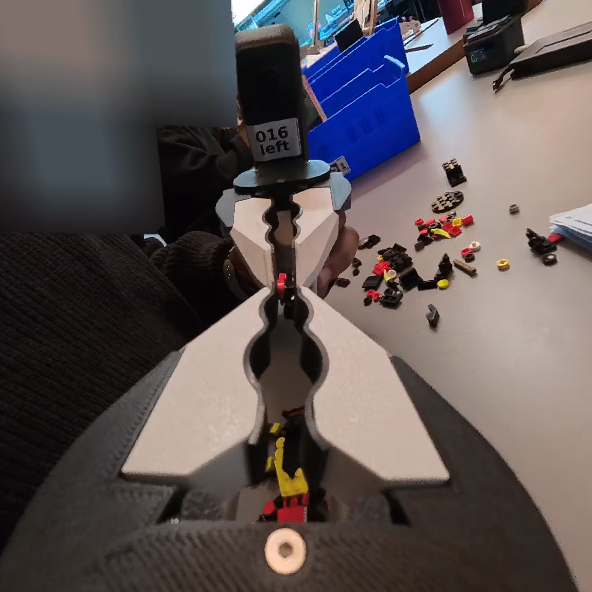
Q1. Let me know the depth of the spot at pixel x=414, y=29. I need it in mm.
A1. 1155 mm.

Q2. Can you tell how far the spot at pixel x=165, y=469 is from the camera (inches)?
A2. 2.4 in.

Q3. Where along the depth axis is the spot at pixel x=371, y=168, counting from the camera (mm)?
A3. 575 mm.

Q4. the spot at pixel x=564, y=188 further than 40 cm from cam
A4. No.

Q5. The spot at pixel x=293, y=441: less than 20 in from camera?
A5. Yes.

